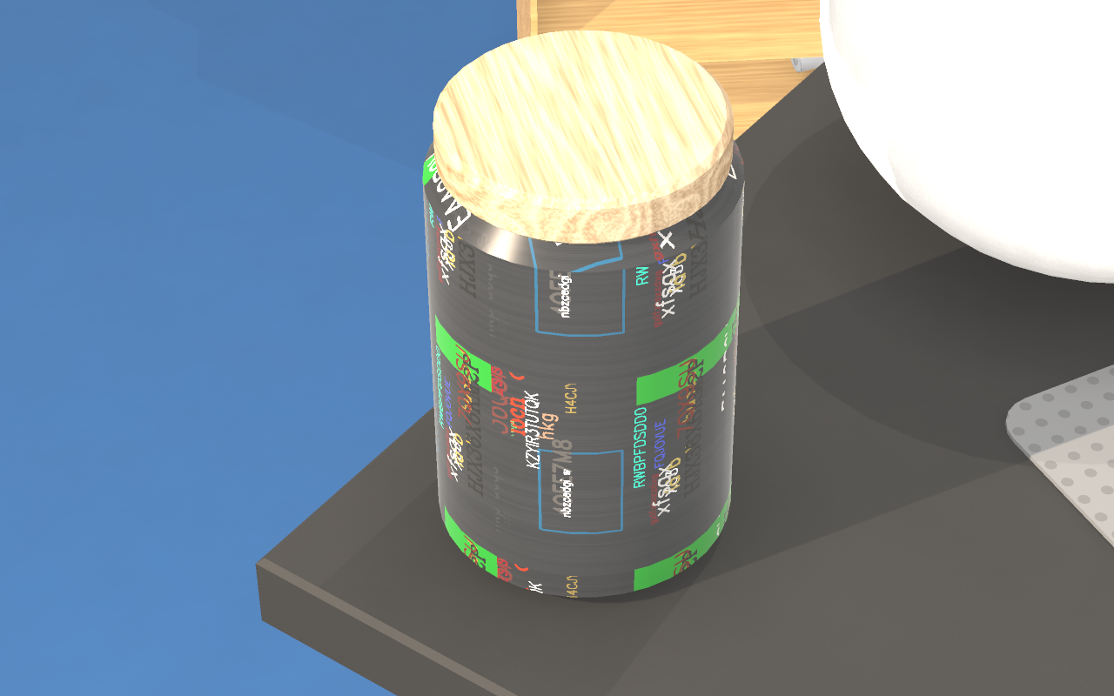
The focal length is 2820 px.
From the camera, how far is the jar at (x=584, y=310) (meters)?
~0.747 meters.

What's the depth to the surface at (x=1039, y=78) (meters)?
~1.007 meters.

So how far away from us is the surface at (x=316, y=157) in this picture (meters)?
~2.350 meters.

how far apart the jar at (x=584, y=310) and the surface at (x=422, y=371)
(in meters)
~1.401 meters.

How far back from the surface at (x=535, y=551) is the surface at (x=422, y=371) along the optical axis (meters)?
~1.334 meters.

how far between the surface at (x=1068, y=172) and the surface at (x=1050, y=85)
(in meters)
~0.047 meters.

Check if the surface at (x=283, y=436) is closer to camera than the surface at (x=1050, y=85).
No.

